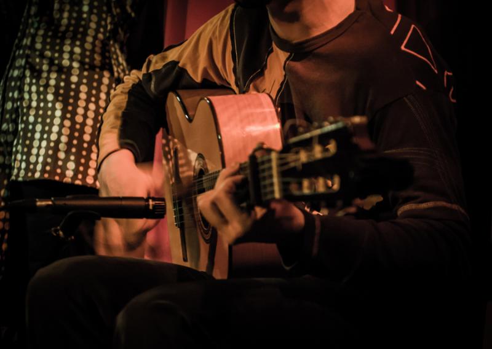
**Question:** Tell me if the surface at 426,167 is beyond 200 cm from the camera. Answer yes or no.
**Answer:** No.

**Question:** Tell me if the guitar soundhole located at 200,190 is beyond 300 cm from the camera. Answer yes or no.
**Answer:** No.

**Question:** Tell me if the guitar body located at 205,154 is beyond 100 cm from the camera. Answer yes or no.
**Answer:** Yes.

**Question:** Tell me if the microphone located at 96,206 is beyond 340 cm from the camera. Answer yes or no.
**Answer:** No.

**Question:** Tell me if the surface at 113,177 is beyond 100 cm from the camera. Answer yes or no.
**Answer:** Yes.

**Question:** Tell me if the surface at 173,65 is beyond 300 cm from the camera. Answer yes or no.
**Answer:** No.

